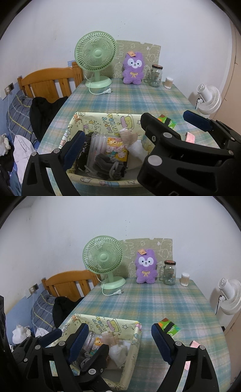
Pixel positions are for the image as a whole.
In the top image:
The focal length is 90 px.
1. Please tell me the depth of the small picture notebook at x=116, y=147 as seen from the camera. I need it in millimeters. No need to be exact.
188 mm
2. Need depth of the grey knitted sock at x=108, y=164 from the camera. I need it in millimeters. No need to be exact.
134 mm
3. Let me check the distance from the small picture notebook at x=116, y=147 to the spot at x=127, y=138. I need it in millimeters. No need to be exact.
36 mm
